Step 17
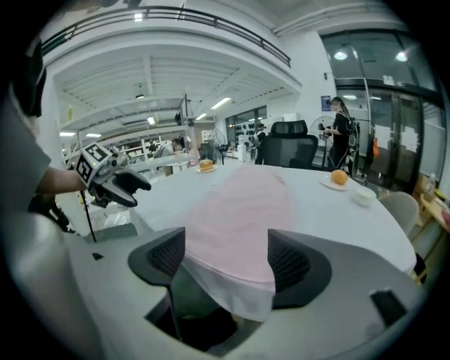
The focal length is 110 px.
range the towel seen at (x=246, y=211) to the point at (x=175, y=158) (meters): 1.5
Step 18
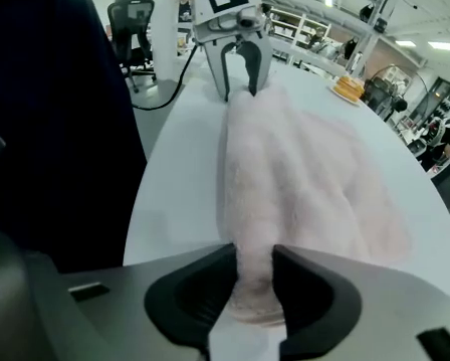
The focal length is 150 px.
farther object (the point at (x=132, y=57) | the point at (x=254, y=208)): point at (x=132, y=57)
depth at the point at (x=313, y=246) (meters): 0.1
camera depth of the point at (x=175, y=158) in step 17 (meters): 1.5
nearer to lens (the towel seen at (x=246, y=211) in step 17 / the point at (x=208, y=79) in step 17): towel seen at (x=246, y=211) in step 17
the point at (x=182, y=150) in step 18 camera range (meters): 0.2
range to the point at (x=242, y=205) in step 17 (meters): 0.3
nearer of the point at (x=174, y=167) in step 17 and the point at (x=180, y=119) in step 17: point at (x=180, y=119) in step 17
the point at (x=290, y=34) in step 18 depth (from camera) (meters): 3.4
